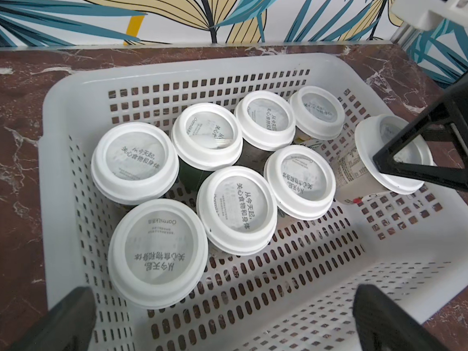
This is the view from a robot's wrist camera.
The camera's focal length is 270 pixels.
Input: Specify the displacement of the fingertips to the basket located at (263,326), resolved along the gripper's left-right, up-down and forward-back axes. Report lengths in inches. Format: JSON Positive means right and up and forward.
Output: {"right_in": 1.4, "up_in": -6.6, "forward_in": 3.5}
Input: How far must the jaws travel forward to reach the level of the yogurt cup located at (158,248)? Report lengths in inches. Format: JSON
Output: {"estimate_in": 3.3}
Input: To grab the yogurt cup located at (158,248), do I steer left or right? Format: JSON
Output: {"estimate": "left"}
